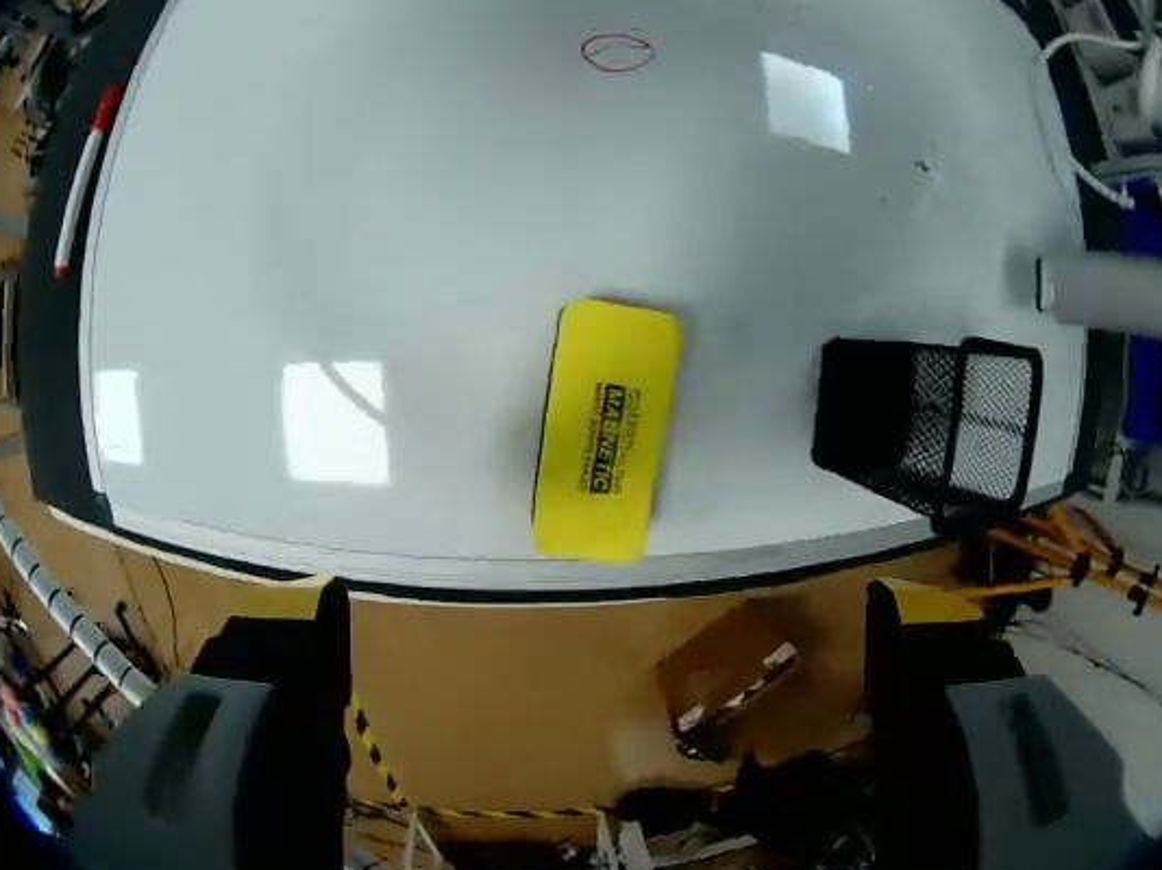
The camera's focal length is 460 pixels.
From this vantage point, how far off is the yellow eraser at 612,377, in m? Approximately 0.182 m
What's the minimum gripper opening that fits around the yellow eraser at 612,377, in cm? Approximately 4.8 cm
